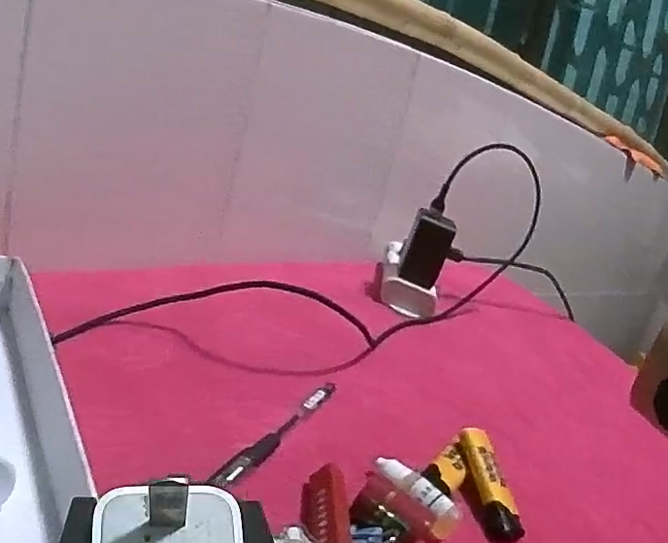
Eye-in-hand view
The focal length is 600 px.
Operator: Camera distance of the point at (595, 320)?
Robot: Approx. 51.7 inches
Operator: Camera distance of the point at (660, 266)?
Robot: Approx. 60.5 inches
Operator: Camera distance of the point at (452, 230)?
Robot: Approx. 22.4 inches
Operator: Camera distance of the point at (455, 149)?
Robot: Approx. 27.9 inches
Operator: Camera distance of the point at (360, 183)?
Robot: Approx. 24.8 inches
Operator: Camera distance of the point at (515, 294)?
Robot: Approx. 30.3 inches
